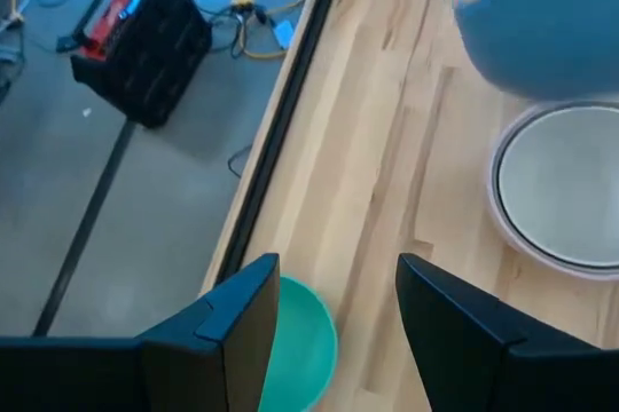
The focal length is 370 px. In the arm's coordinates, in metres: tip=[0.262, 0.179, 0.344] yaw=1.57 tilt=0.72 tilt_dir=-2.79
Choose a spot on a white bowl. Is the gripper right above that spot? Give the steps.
White bowl: pixel (579, 184)
Spot straight below the gripper: (398, 317)
Error right in the picture ≈ 0.197 m
Error up in the picture ≈ 0.128 m
Picture right, in the arm's axes = (cos(yaw), sin(yaw)) = (cos(1.57), sin(1.57)) = (0.001, 1.000)
Picture up, in the arm's axes = (-sin(yaw), cos(yaw)) = (-1.000, 0.001)
Move = error right × picture right + error up × picture up = 0.197 × (0.001, 1.000) + 0.128 × (-1.000, 0.001) = (-0.128, 0.197) m
Goal = tip + move = (0.262, 0.179) + (-0.128, 0.197) = (0.134, 0.376) m
Distance to move = √((-0.128)² + 0.197²) = 0.235 m
Lined up (within 0.02 m)? 0.235 ≥ 0.02, so no
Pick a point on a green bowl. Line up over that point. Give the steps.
Green bowl: pixel (304, 345)
Spot straight below the gripper: (398, 317)
Error right in the picture ≈ -0.113 m
Error up in the picture ≈ -0.031 m
Picture right, in the arm's axes = (cos(yaw), sin(yaw)) = (cos(1.57), sin(1.57)) = (0.001, 1.000)
Picture up, in the arm's axes = (-sin(yaw), cos(yaw)) = (-1.000, 0.001)
Move = error right × picture right + error up × picture up = -0.113 × (0.001, 1.000) + (-0.031) × (-1.000, 0.001) = (0.031, -0.113) m
Goal = tip + move = (0.262, 0.179) + (0.031, -0.113) = (0.293, 0.066) m
Distance to move = √(0.031² + (-0.113)²) = 0.117 m
Already lined up (within 0.02 m)? 0.117 ≥ 0.02, so no
